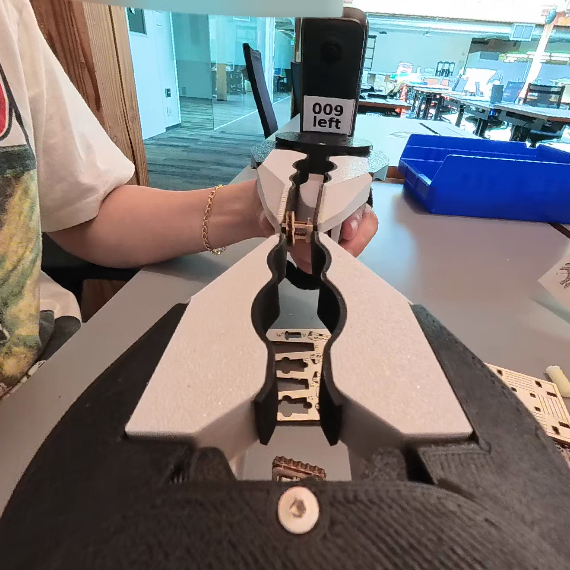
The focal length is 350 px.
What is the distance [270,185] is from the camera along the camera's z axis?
0.589 ft

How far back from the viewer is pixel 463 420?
6.6 cm

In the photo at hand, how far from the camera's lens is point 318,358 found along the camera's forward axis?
276mm

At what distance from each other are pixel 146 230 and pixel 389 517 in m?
0.373

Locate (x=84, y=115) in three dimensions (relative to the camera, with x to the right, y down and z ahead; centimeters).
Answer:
(-21.2, -18.1, 36.9)

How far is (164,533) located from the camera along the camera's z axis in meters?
0.050

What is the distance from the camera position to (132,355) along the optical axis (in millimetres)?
81

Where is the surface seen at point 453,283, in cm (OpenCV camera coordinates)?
(19.6, -0.2, 39.5)

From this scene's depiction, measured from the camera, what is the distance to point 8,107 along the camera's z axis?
0.930 feet

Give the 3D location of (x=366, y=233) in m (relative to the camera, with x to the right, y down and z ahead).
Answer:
(0.058, -0.037, 0.243)

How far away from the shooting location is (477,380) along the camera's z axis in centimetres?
7.3

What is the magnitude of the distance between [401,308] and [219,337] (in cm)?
4.8

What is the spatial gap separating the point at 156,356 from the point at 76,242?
388 millimetres

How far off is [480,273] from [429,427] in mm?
417

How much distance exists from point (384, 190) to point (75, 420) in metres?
0.710

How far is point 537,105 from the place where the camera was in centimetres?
442.5

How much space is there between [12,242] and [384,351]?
0.326m

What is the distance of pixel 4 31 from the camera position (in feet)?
0.900
